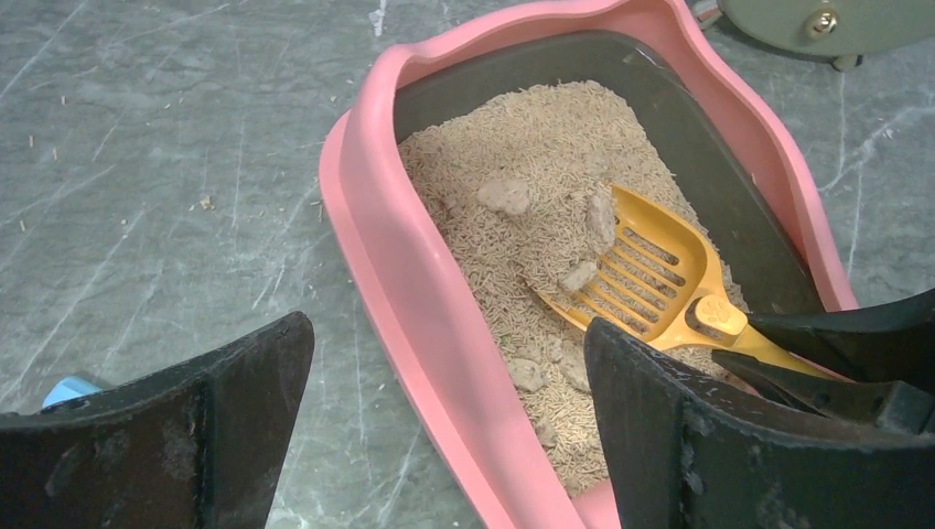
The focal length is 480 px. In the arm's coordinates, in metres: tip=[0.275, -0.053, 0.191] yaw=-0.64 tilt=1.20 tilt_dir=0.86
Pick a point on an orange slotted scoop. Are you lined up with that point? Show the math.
Orange slotted scoop: at (654, 292)
Going straight down, the gripper lands at: (418, 362)
Gap right in the image ≈ 0.164 m
Gap up in the image ≈ 0.056 m
Image right, in the arm's axes = (cos(yaw), sin(yaw)) = (cos(-0.64), sin(-0.64)) = (0.802, -0.597)
Image up, in the arm's axes = (-sin(yaw), cos(yaw)) = (0.597, 0.802)
Move = gap right × image right + gap up × image up = 0.164 × (0.802, -0.597) + 0.056 × (0.597, 0.802) = (0.165, -0.053) m
Goal = tip + move = (0.275, -0.053) + (0.165, -0.053) = (0.440, -0.106) m
Distance to move = √(0.165² + (-0.053)²) = 0.173 m
Lined up (within 0.02 m)? 0.173 ≥ 0.02, so no
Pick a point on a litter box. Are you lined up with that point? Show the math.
Litter box: at (627, 44)
Going straight down, the gripper lands at: (418, 362)
Gap right in the image ≈ 0.144 m
Gap up in the image ≈ 0.232 m
Image right, in the arm's axes = (cos(yaw), sin(yaw)) = (cos(-0.64), sin(-0.64)) = (0.802, -0.597)
Image up, in the arm's axes = (-sin(yaw), cos(yaw)) = (0.597, 0.802)
Move = gap right × image right + gap up × image up = 0.144 × (0.802, -0.597) + 0.232 × (0.597, 0.802) = (0.254, 0.100) m
Goal = tip + move = (0.275, -0.053) + (0.254, 0.100) = (0.529, 0.047) m
Distance to move = √(0.254² + 0.100²) = 0.273 m
Lined up (within 0.02 m)? 0.273 ≥ 0.02, so no
